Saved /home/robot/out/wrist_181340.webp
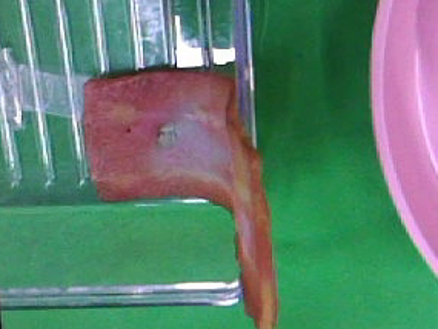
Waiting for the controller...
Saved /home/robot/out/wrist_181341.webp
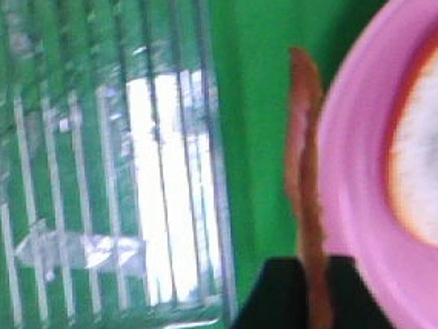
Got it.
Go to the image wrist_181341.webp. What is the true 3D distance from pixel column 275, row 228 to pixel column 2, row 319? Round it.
0.12 m
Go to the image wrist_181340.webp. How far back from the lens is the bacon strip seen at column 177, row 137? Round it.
0.24 m
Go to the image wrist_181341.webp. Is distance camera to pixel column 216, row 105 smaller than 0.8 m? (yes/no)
yes
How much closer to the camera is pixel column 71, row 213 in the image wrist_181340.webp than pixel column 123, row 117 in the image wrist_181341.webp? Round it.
0.06 m
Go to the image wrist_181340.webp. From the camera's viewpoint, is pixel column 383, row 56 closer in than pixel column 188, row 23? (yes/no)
yes
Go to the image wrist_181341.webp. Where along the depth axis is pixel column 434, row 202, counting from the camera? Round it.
0.29 m
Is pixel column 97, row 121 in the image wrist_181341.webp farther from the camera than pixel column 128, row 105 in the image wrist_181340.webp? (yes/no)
yes
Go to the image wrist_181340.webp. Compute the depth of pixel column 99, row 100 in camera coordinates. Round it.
0.24 m
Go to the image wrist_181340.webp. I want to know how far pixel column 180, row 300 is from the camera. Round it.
0.21 m
